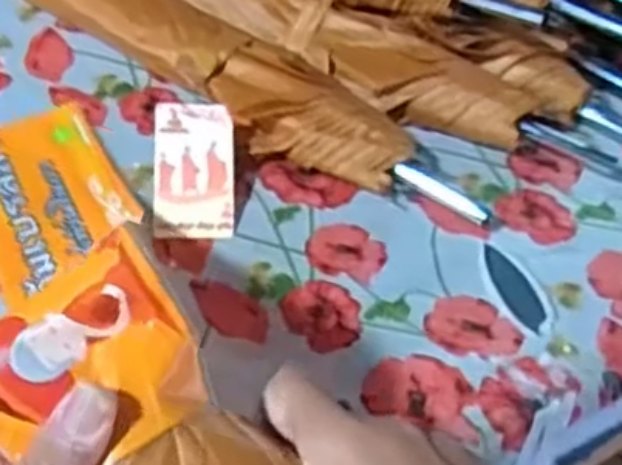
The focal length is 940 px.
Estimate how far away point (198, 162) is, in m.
0.482
